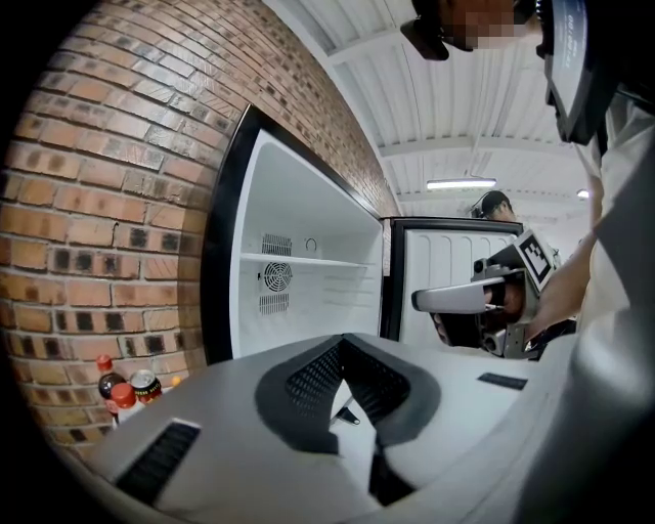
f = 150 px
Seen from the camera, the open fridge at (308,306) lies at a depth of 0.457 m.
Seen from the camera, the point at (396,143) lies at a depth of 1.854 m.
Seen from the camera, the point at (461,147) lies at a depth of 1.475 m.
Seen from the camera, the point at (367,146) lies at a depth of 1.484 m.
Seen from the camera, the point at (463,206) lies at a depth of 3.067 m.
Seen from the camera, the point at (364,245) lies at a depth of 0.434 m.
